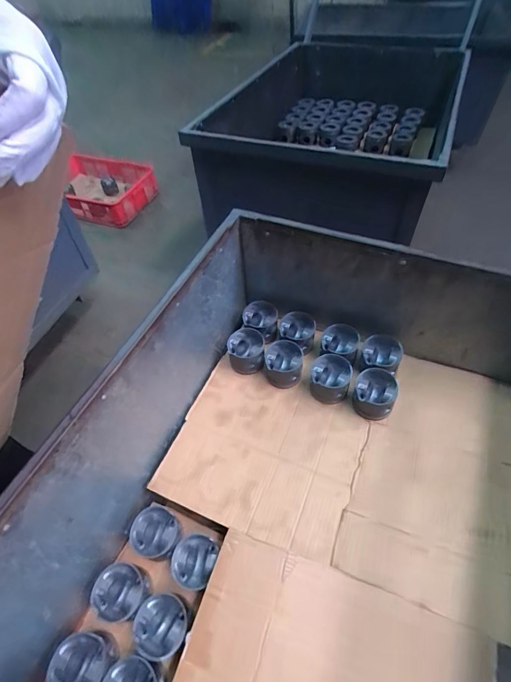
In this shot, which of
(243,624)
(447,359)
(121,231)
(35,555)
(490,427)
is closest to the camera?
(35,555)

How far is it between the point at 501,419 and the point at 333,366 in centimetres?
36.6

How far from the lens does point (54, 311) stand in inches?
56.16

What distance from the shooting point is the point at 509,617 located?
56.6 centimetres

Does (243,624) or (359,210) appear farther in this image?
(359,210)

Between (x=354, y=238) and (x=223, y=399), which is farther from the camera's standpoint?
(x=223, y=399)

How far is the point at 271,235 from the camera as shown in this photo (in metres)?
0.783

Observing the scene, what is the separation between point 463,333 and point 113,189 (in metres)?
1.994

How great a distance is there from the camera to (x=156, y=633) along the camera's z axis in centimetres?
62.0

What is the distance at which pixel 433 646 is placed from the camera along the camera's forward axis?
0.551 meters

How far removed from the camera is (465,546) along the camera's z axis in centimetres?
63.2

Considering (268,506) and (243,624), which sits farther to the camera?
(268,506)

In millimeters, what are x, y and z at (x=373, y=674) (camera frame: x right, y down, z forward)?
(178, 503, 538)

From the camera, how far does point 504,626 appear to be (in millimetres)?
561

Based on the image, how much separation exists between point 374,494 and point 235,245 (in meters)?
0.597

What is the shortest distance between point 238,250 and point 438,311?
1.479ft

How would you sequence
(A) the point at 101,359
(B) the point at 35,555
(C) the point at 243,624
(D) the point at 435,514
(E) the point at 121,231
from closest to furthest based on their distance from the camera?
(B) the point at 35,555, (C) the point at 243,624, (D) the point at 435,514, (A) the point at 101,359, (E) the point at 121,231

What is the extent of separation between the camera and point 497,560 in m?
0.614

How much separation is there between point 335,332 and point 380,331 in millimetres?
106

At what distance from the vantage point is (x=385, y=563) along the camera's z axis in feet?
2.043

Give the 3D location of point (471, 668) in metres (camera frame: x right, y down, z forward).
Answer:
(0.325, 0.493, 0.537)

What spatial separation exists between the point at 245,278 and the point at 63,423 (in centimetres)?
56.2

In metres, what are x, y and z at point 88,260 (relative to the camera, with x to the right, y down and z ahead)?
(-0.642, -0.308, 1.372)
